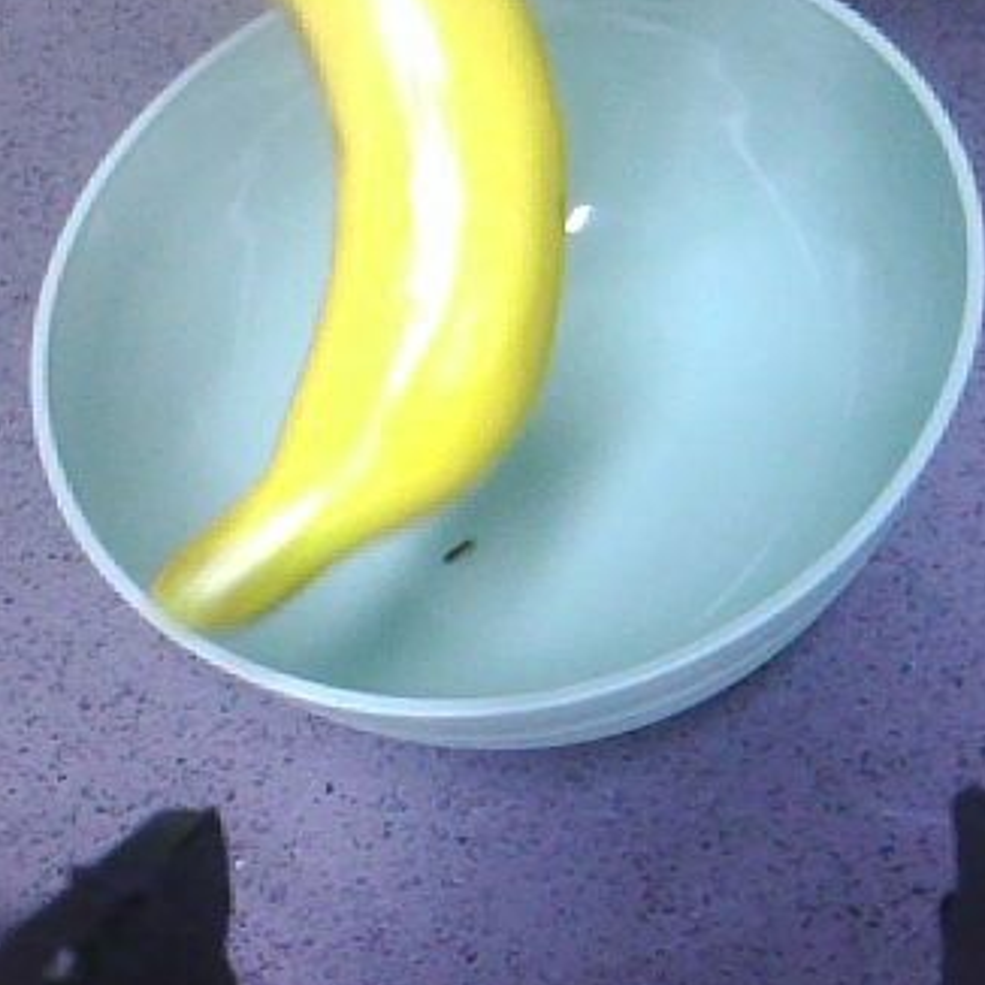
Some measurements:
> Suppose you drive the end effector forward by 20 cm. Would you still come up short of the bowl at pixel (765,342)? Return JSON.
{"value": true}
> Tell me the sideways distance I'd have to cover to line up with the bowl at pixel (765,342). Use centimetres. Return JSON. Count left as positive.
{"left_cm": -5.1}
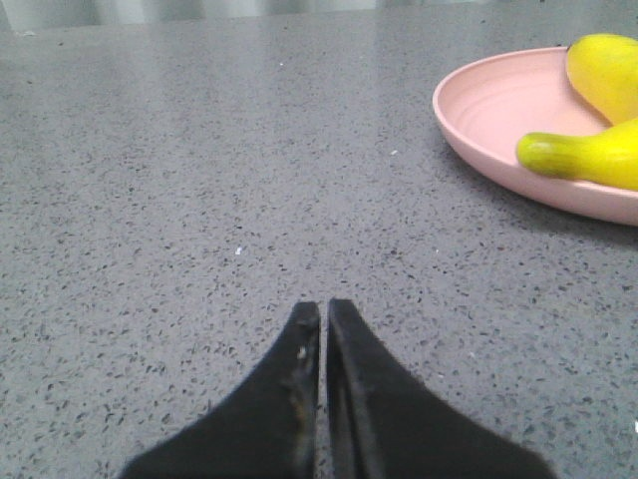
> Suppose you drive the end effector forward by 30 cm. Would you still come up short of the banana at pixel (601,69)? Return JSON.
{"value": false}
> Tell me the sideways distance I'd have to cover to line up with the plate at pixel (503,97). Use centimetres. Return JSON. Count left as positive.
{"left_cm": -12.8}
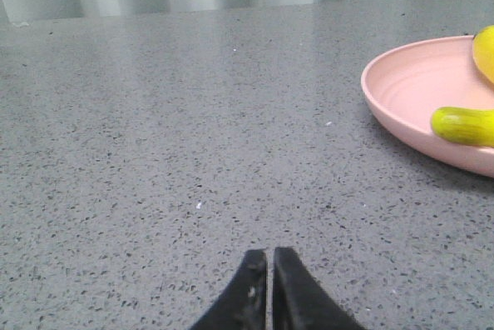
> Suppose you drive the end effector forward by 10 cm. Would you still come up short of the plate at pixel (417,78)? Return JSON.
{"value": true}
> Tell me the sideways distance I'd have to cover to line up with the plate at pixel (417,78). Use centimetres. Return JSON. Use signs: + is left.
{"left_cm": -12.4}
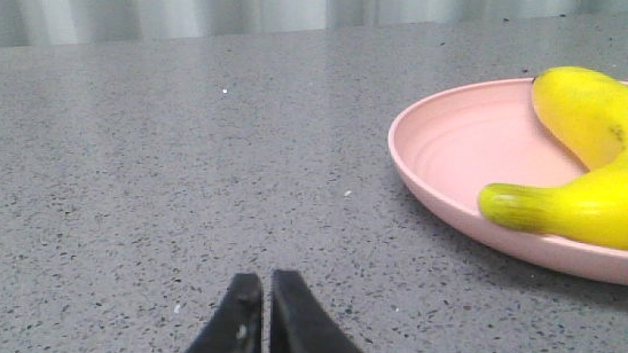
> Suppose you drive the end effector forward by 20 cm. Would you still come up short of the plate at pixel (469,138)? Return JSON.
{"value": true}
> Tell me the sideways distance I'd have to cover to line up with the plate at pixel (469,138). Use centimetres. Return JSON. Count left as positive.
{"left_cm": -13.1}
